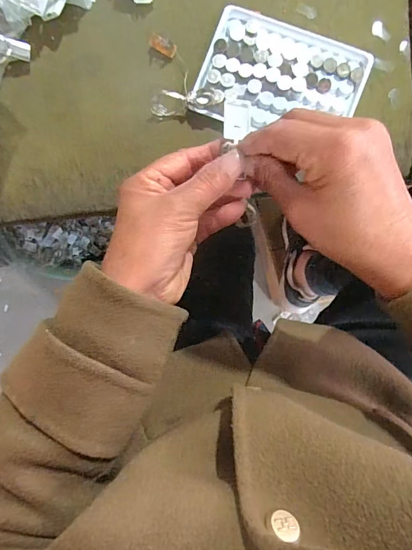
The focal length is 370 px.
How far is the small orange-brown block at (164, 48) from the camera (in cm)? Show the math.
Opposite edges: (150, 38), (176, 54)
True size ≈ 2.5 cm
Size in the image = sqrt((176 - 150)^2 + (54 - 38)^2) = 31 px
Depth = focal length * true size / size in the image = 370 * 2.5 / 31 = 29.8 cm
